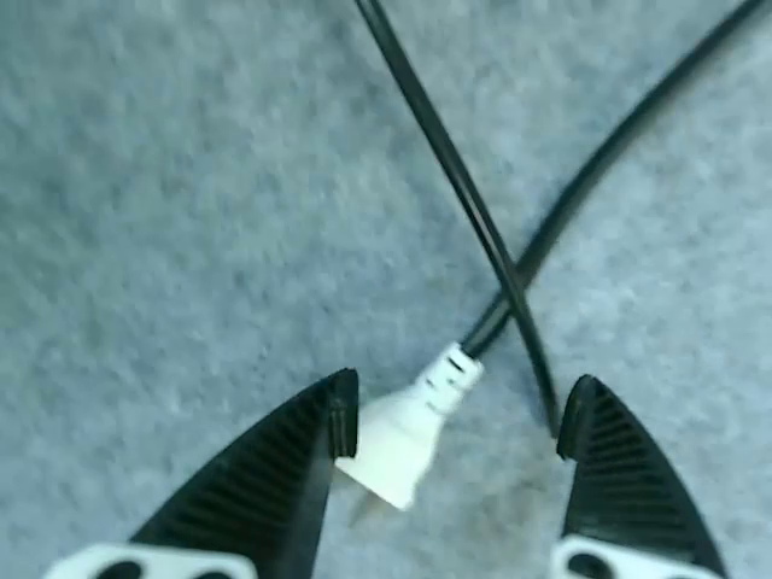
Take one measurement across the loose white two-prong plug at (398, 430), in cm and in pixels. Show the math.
Actual size ~ 3.5 cm
Edges: (367, 489), (442, 349)
Size in the image = sqrt((442 - 367)**2 + (489 - 349)**2) = 159 px
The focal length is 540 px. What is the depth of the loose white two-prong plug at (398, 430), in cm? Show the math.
Distance from the camera = focal length * actual size / size in the image = 540 * 3.5 / 159 = 11.9 cm
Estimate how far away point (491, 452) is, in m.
0.13
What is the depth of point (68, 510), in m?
0.14
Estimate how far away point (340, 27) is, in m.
0.10
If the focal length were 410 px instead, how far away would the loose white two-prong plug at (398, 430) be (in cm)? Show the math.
Distance from the camera = focal length * actual size / size in the image = 410 * 3.5 / 159 = 9.0 cm
